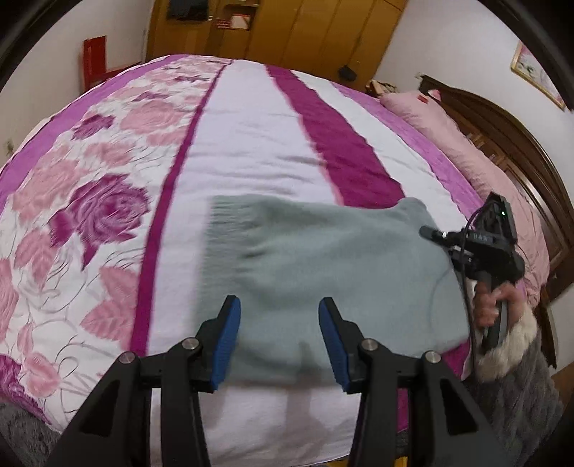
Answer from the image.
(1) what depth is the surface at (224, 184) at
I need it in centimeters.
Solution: ~24 cm
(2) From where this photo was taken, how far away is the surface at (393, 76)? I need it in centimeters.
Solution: ~177 cm
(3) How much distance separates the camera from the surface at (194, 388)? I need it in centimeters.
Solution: ~6 cm
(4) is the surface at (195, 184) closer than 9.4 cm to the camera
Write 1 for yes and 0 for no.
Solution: 0
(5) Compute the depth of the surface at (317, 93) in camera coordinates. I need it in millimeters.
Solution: ~734 mm
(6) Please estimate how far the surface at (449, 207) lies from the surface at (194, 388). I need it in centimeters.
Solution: ~63 cm
